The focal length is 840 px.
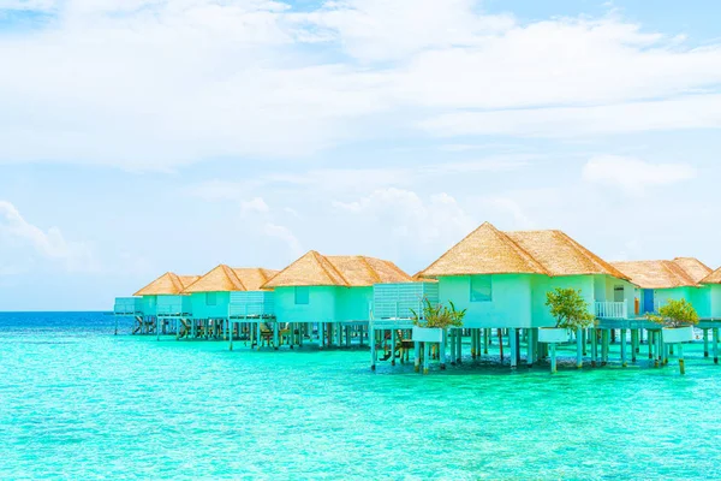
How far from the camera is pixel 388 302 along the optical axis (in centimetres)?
2978

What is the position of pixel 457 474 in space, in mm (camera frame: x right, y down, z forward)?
(1613, 3896, 13961)

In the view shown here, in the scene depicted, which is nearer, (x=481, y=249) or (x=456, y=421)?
(x=456, y=421)

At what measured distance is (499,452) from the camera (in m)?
15.5

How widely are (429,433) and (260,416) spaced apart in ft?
15.0

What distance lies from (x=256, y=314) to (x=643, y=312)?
1996cm

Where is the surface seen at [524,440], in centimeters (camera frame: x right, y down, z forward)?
(324, 395, 1653)

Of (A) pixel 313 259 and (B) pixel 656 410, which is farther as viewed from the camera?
(A) pixel 313 259

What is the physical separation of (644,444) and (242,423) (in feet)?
28.3

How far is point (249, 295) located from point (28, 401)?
763 inches

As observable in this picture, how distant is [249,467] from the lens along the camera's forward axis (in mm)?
14664

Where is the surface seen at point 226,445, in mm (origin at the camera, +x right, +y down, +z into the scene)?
(-2637, 4033, 16484)

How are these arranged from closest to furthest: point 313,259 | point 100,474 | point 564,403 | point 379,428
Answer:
point 100,474 < point 379,428 < point 564,403 < point 313,259

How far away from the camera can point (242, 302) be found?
4325cm

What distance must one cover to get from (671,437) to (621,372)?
1321cm

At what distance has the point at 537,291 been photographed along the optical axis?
2942 centimetres

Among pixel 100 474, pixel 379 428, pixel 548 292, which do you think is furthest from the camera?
pixel 548 292

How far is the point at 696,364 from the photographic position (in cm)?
3328

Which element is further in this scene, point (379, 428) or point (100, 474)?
point (379, 428)

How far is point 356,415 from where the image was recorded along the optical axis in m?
19.8

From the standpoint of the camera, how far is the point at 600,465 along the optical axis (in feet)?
47.6

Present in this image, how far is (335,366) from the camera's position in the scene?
109ft

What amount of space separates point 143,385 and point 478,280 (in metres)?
11.8
